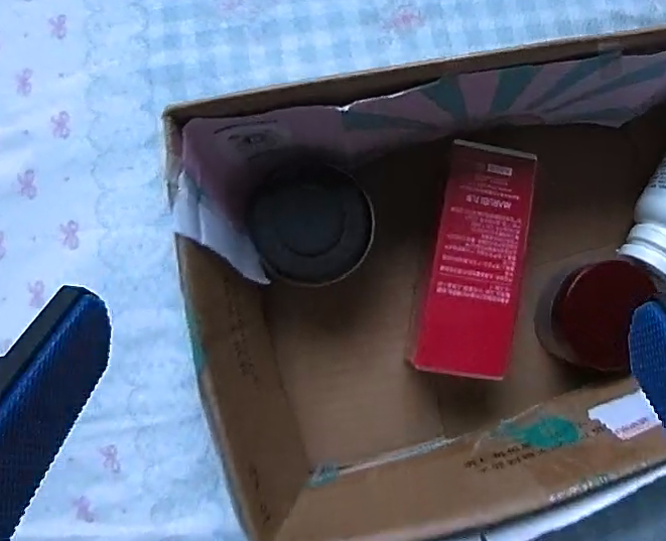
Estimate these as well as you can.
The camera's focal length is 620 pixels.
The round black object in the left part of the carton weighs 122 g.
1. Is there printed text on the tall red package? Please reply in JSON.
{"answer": "yes"}
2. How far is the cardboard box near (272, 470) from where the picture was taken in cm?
24.6 centimeters
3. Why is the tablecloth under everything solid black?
The tablecloth isn't black; it is pale blue and white with small pink bow designs.
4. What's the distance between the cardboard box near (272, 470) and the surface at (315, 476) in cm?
5.1 centimeters
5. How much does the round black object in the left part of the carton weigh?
122 g
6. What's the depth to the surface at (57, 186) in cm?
31.3 centimeters
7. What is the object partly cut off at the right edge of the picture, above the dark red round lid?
It is a white plastic bottle, only partly in view.
